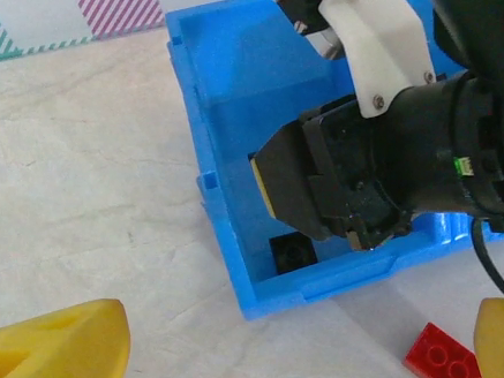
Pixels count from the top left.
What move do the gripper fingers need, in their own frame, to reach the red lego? 95 mm right, 187 mm down and 145 mm forward in the gripper frame.
